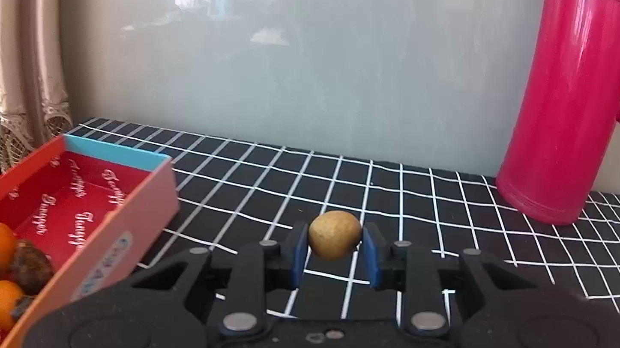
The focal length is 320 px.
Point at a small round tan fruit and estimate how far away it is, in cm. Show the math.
Location: (334, 231)
Opposite edges: (324, 213), (345, 255)
Size in pixels = √((345 − 324)² + (255 − 213)²) = 47 px
True size ≈ 2.0 cm
Distance from the camera = focal length × true size / size in pixels = 320 × 2.0 / 47 = 13.6 cm
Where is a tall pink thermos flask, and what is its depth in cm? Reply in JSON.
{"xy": [572, 105], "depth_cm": 27.7}
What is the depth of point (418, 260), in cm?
8.6
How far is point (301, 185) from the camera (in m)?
0.349
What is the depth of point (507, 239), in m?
0.292
